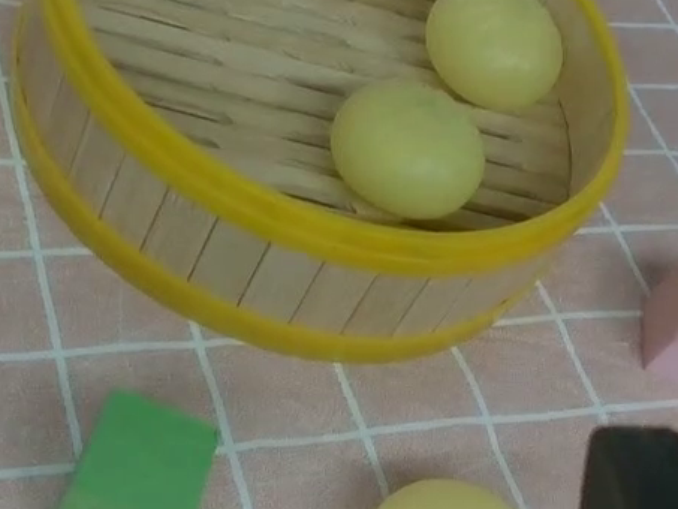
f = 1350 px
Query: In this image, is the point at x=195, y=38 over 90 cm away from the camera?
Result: No.
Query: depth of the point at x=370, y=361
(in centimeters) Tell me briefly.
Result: The camera is 46.5 cm from the point at x=370, y=361.
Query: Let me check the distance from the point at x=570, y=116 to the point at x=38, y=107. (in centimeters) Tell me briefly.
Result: approx 20.1 cm
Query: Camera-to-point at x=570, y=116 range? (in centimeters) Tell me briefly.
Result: 51.4 cm, roughly.
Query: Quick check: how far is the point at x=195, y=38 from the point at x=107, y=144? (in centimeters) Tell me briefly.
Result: Best guess: 8.2 cm.
